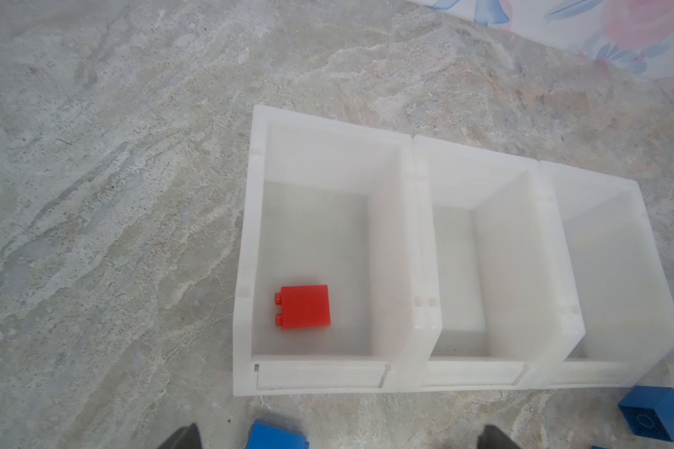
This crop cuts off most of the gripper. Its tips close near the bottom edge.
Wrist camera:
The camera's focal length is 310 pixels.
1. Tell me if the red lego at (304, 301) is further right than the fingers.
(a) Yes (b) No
b
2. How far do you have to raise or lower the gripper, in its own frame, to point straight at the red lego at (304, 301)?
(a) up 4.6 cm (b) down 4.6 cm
b
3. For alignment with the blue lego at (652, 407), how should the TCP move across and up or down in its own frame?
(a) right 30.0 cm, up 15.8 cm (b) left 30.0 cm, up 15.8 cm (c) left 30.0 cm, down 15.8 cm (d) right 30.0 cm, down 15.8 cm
d
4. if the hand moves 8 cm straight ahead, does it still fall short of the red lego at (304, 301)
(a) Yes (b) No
a
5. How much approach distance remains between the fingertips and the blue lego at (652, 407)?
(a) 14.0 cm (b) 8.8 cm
a
